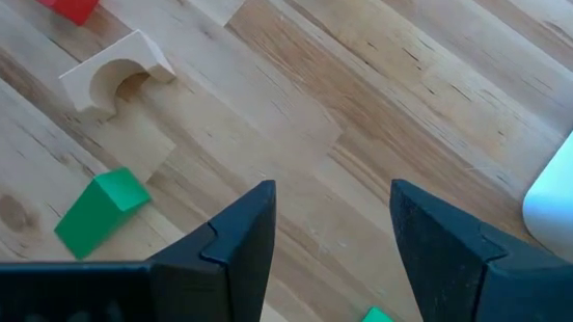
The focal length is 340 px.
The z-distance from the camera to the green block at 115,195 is 0.22m.
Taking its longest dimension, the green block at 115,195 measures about 0.07m.
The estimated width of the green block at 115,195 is 0.03m.
